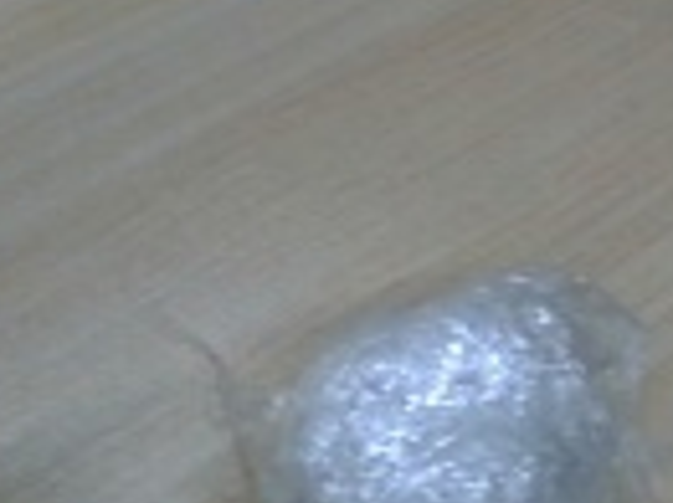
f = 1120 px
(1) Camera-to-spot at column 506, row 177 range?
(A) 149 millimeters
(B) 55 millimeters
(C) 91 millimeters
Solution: A
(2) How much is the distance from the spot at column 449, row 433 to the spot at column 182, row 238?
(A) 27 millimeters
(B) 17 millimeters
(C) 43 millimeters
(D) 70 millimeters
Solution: C
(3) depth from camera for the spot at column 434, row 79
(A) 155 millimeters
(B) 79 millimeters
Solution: A
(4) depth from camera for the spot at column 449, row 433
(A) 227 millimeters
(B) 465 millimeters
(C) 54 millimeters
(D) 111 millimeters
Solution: D
